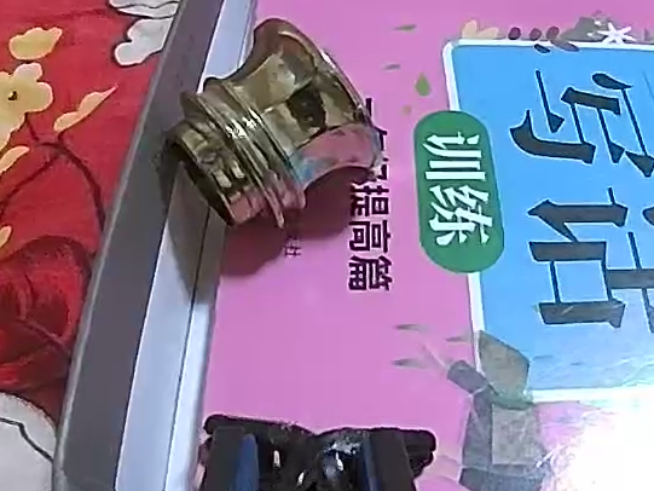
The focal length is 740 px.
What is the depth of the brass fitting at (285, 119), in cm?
15.4
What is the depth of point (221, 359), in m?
0.154
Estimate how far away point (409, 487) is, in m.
0.099
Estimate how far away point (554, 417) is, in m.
0.142
